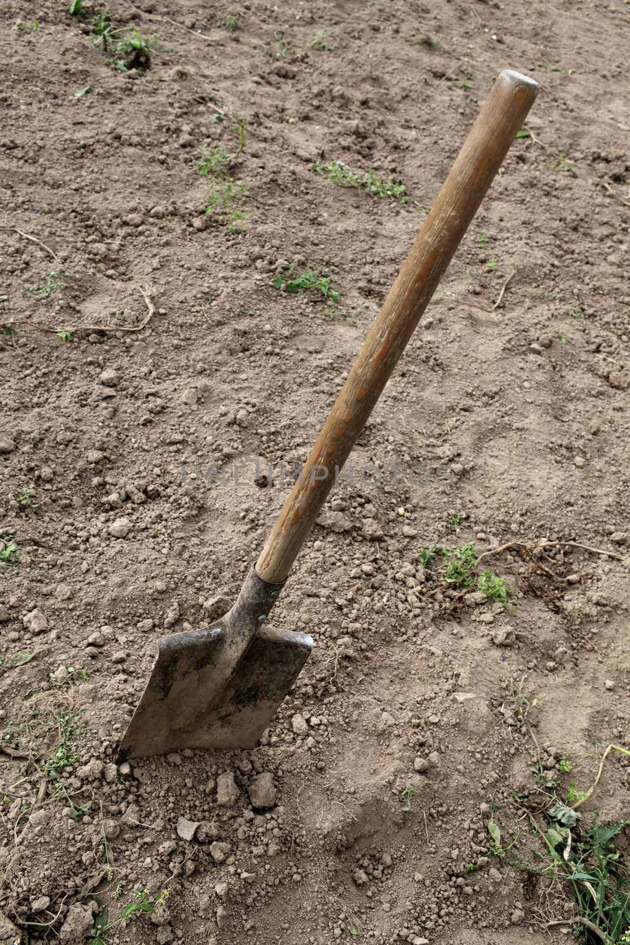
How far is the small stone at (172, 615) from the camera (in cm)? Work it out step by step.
Opposite edges: (177, 601), (165, 629)
Actual span ≈ 9.5 cm
Span in the image = √((177 − 165)² + (629 − 601)²) = 30 px
Focal length ≈ 720 px
Depth = focal length × actual span ÷ span in the image = 720 × 9.5 ÷ 30 = 228.0 cm
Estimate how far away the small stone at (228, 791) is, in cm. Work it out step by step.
Opposite edges: (227, 771), (227, 806)
Actual span ≈ 9.9 cm
Span in the image = 806 − 771 = 35 px
Depth = focal length × actual span ÷ span in the image = 720 × 9.9 ÷ 35 = 203.7 cm
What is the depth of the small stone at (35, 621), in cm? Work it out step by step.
Opposite edges: (29, 612), (41, 633)
Actual span ≈ 7.4 cm
Span in the image = √((41 − 29)² + (633 − 612)²) = 24 px
Depth = focal length × actual span ÷ span in the image = 720 × 7.4 ÷ 24 = 222.0 cm
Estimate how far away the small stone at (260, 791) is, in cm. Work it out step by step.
Opposite edges: (262, 772), (262, 810)
Actual span ≈ 10.7 cm
Span in the image = 810 − 772 = 38 px
Depth = focal length × actual span ÷ span in the image = 720 × 10.7 ÷ 38 = 202.7 cm
